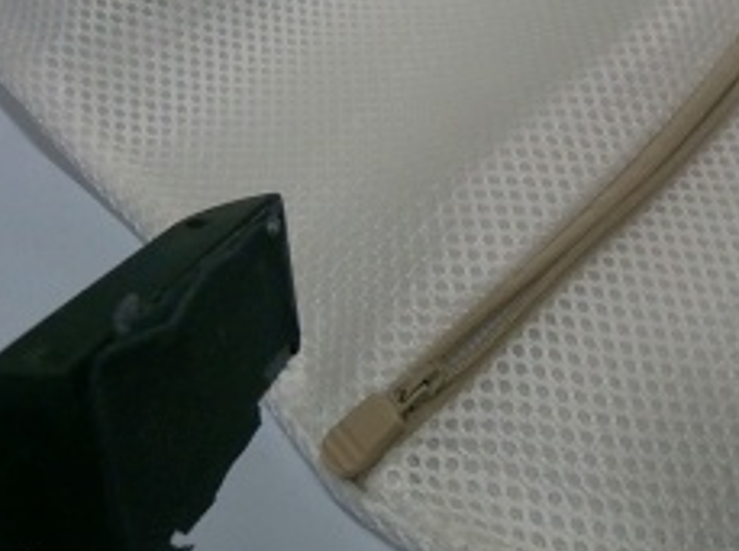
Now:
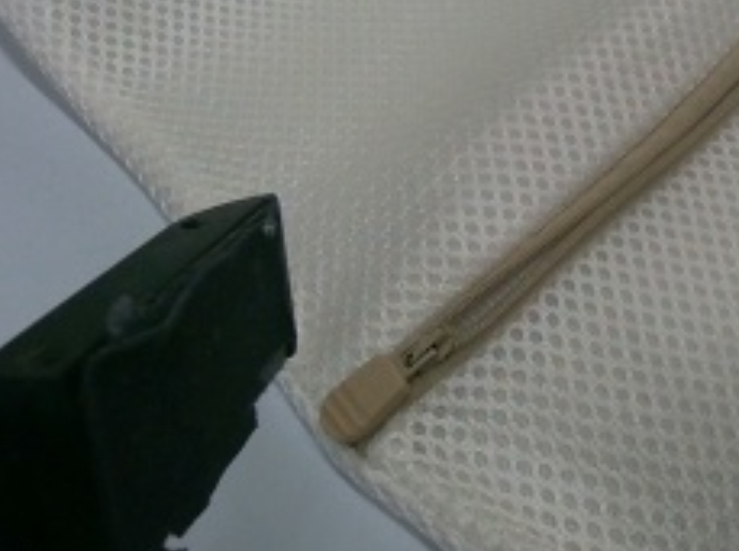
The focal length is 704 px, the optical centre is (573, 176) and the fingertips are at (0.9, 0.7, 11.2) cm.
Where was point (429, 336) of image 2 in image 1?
[420, 373]
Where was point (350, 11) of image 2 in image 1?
[340, 73]
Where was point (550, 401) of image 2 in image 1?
[536, 428]
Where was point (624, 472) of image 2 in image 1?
[607, 491]
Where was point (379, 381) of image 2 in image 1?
[375, 418]
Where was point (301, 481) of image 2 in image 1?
[305, 516]
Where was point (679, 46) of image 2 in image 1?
[645, 90]
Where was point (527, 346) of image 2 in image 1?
[513, 378]
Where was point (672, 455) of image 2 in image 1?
[651, 474]
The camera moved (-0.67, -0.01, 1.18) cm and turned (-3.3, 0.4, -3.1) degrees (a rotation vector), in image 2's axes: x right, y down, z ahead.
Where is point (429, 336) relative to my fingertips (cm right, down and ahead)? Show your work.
In image 1: (420, 373)
Lens distortion: small
With the camera's turn undone = (420, 373) rotated by (3.3, -0.4, 3.1) degrees = (408, 322)
Parallax in x = 408 − 429 = -21 px
Pixels from centre = 408 − 573 = -165 px
Depth = (focal length × move right − pixels from centre × move ahead) / parallax = (704 × (-0.67) − (-165) × 1.18) / (-21) = (-471.68 − (-194.7)) / (-21) = -276.98 / (-21) = 13.2 cm
Right of the camera = (x − centre x) × depth / focal length = (429 − 573) × 13.2 / 704 = -2.7 cm
Down from the camera = (y − centre y) × depth / focal length = (336 − 176) × 13.2 / 704 = 3.0 cm
Offset = (right, down, depth) − fingertips = (-2.7, 3.0, 13.2) − (0.9, 0.7, 11.2) = (-3.6, 2.3, 2.0) cm
Would closing now pinch that exact spot? no
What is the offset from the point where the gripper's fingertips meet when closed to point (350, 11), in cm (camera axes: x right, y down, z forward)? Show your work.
In image 1: (340, 73)
Lens distortion: small, but the shift is too small to rely on once the turn is undone
Depth by eye ≈ 19.5 cm
Right of the camera = (x − centre x) × depth / focal length = (350 − 573) × 19.5 / 704 = -6.2 cm
Down from the camera = (y − centre y) × depth / focal length = (11 − 176) × 19.5 / 704 = -4.6 cm
Offset = (right, down, depth) − fingertips = (-6.2, -4.6, 19.5) − (0.9, 0.7, 11.2) = (-7.1, -5.3, 8.3) cm
Would closing now pinch that exact spot? no
